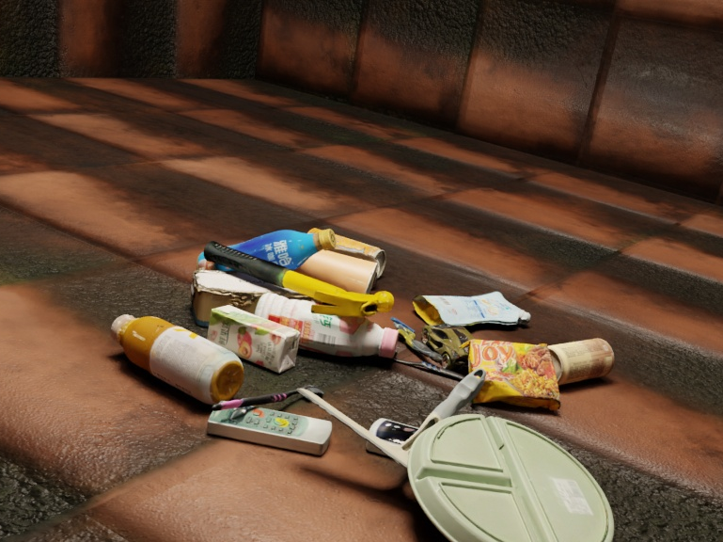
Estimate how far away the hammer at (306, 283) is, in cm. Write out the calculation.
Edge pixels: (202, 252), (391, 307)
True size across the view ≈ 27.9 cm
Size in the image = √((391 - 202)² + (307 - 252)²) = 197 px
Focal length ≈ 860 px
Depth = focal length · true size / size in the image = 860 · 27.9 / 197 = 121.8 cm
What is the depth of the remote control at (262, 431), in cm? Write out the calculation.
Edge pixels: (209, 415), (330, 439)
True size across the view ≈ 13.8 cm
Size in the image = √((330 - 209)² + (439 - 415)²) = 123 px
Depth = focal length · true size / size in the image = 860 · 13.8 / 123 = 96.5 cm
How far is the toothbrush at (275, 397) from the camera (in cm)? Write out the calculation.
Edge pixels: (211, 406), (322, 390)
True size across the view ≈ 13.1 cm
Size in the image = √((322 - 211)² + (406 - 390)²) = 112 px
Depth = focal length · true size / size in the image = 860 · 13.1 / 112 = 100.6 cm
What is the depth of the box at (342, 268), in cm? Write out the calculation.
Edge pixels: (300, 265), (374, 283)
True size across the view ≈ 12.8 cm
Size in the image = √((374 - 300)² + (283 - 265)²) = 76 px
Depth = focal length · true size / size in the image = 860 · 12.8 / 76 = 144.8 cm
